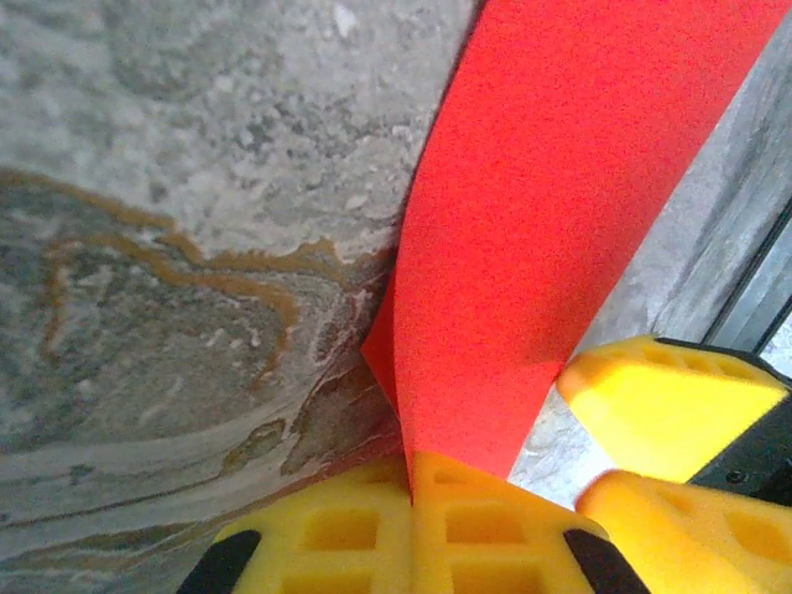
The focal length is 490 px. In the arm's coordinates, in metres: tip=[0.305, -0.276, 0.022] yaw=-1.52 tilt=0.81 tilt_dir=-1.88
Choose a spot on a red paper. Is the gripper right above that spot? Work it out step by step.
Red paper: pixel (546, 248)
Going straight down, the gripper lands at: (382, 455)
Gap right in the picture ≈ 0.044 m
Gap up in the picture ≈ 0.031 m
Picture right, in the arm's axes = (cos(yaw), sin(yaw)) = (cos(-1.52), sin(-1.52)) = (0.051, -0.999)
Picture up, in the arm's axes = (-sin(yaw), cos(yaw)) = (0.999, 0.051)
Move = gap right × picture right + gap up × picture up = 0.044 × (0.051, -0.999) + 0.031 × (0.999, 0.051) = (0.033, -0.042) m
Goal = tip + move = (0.305, -0.276) + (0.033, -0.042) = (0.338, -0.318) m
Distance to move = √(0.033² + (-0.042)²) = 0.053 m
Lined up (within 0.02 m)? 0.053 ≥ 0.02, so no
